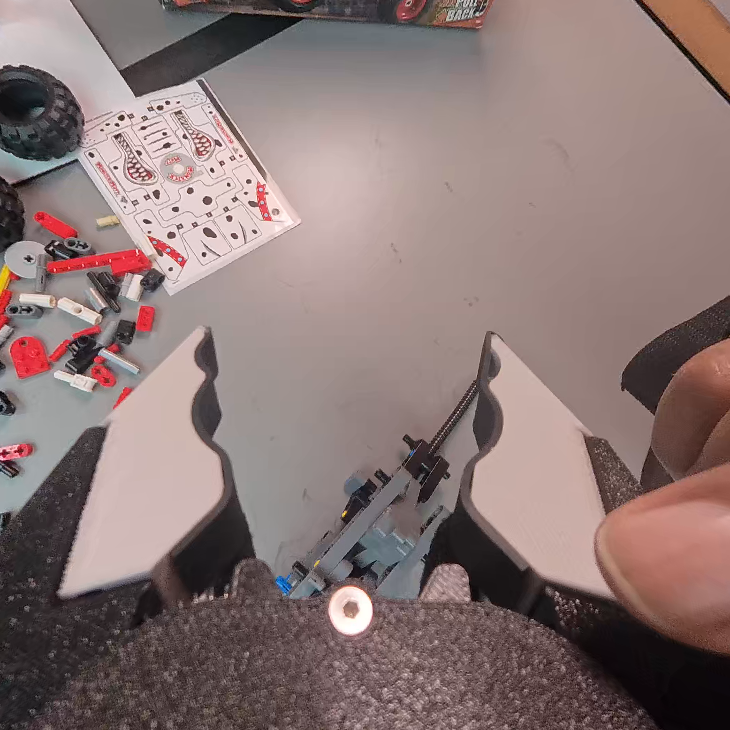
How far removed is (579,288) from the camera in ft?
1.036

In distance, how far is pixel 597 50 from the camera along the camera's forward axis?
0.368m

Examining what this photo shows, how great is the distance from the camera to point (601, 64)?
0.366 m

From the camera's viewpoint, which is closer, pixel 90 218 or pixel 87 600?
pixel 87 600

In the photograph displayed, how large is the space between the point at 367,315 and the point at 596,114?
0.294 m

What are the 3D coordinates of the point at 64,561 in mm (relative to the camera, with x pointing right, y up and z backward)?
(-48, -32, -59)

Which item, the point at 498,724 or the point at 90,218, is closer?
the point at 498,724

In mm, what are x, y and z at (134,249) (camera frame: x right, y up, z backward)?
(-149, 74, -240)

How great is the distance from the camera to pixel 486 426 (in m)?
0.104

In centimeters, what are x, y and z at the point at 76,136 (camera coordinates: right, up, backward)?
(-18.7, 14.7, -23.9)

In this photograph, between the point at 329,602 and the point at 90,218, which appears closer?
the point at 329,602

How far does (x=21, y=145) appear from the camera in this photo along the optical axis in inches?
8.71

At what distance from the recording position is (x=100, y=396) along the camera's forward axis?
0.745ft

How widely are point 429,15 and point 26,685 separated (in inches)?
17.32

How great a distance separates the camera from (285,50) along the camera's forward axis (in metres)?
0.299

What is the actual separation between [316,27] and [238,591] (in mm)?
399

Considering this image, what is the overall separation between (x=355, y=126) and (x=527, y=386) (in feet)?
0.920

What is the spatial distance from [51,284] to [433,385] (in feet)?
0.853

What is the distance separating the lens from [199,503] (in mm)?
69

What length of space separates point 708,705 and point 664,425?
2.46 inches

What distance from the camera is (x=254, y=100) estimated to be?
0.937 ft
